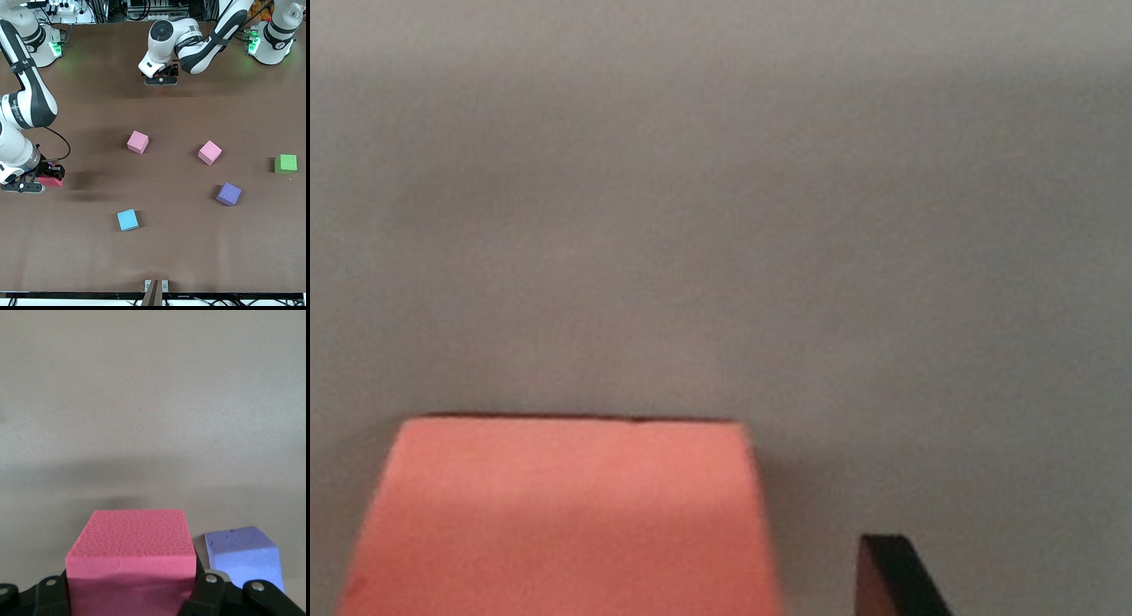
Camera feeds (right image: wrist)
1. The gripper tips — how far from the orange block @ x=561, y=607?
23 mm.
